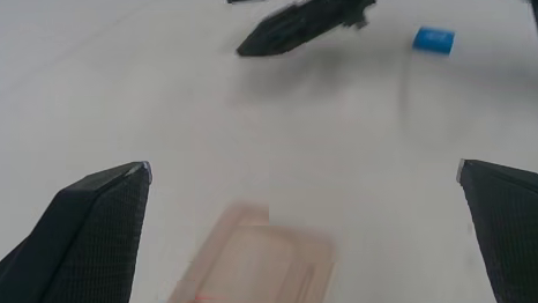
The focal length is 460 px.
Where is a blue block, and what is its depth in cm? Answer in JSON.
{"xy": [428, 39], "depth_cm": 38.2}
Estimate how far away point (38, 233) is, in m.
0.07
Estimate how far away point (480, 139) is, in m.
0.29
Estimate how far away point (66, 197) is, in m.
0.08
